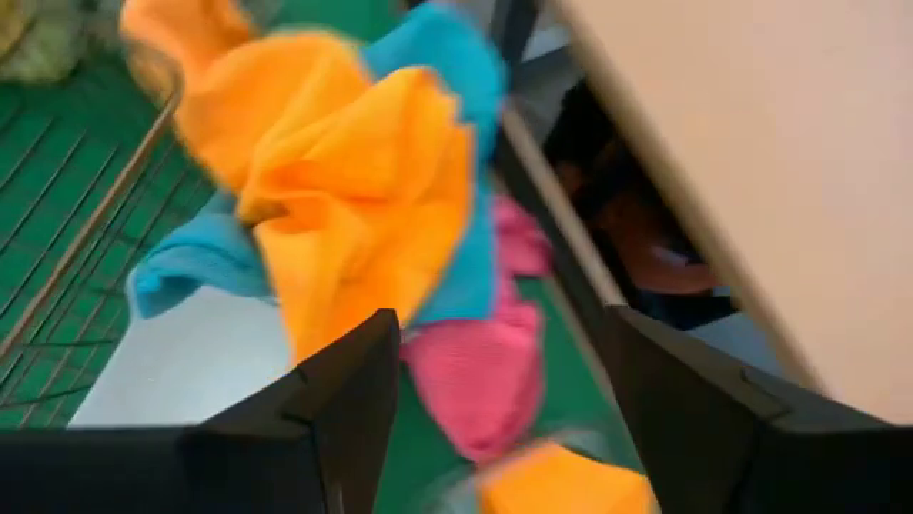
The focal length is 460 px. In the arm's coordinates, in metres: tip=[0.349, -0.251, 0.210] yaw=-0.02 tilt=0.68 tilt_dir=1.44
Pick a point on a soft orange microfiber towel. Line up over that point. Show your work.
Soft orange microfiber towel: at (337, 150)
Spot straight below the gripper: (449, 378)
Gap right in the picture ≈ -0.062 m
Gap up in the picture ≈ 0.112 m
Picture right, in the arm's axes = (cos(yaw), sin(yaw)) = (cos(-0.02), sin(-0.02)) = (1.000, -0.020)
Picture up, in the arm's axes = (-sin(yaw), cos(yaw)) = (0.020, 1.000)
Move = gap right × picture right + gap up × picture up = -0.062 × (1.000, -0.020) + 0.112 × (0.020, 1.000) = (-0.060, 0.113) m
Target = tip + move = (0.349, -0.251) + (-0.060, 0.113) = (0.289, -0.138) m
Distance to move = √((-0.060)² + 0.113²) = 0.128 m
Already lined up (within 0.02 m)? 0.128 ≥ 0.02, so no
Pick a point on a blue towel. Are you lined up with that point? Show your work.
Blue towel: at (207, 254)
Spot straight below the gripper: (449, 378)
Gap right in the picture ≈ -0.116 m
Gap up in the picture ≈ 0.051 m
Picture right, in the arm's axes = (cos(yaw), sin(yaw)) = (cos(-0.02), sin(-0.02)) = (1.000, -0.020)
Picture up, in the arm's axes = (-sin(yaw), cos(yaw)) = (0.020, 1.000)
Move = gap right × picture right + gap up × picture up = -0.116 × (1.000, -0.020) + 0.051 × (0.020, 1.000) = (-0.115, 0.053) m
Target = tip + move = (0.349, -0.251) + (-0.115, 0.053) = (0.234, -0.198) m
Distance to move = √((-0.115)² + 0.053²) = 0.127 m
Lined up (within 0.02 m)? 0.127 ≥ 0.02, so no
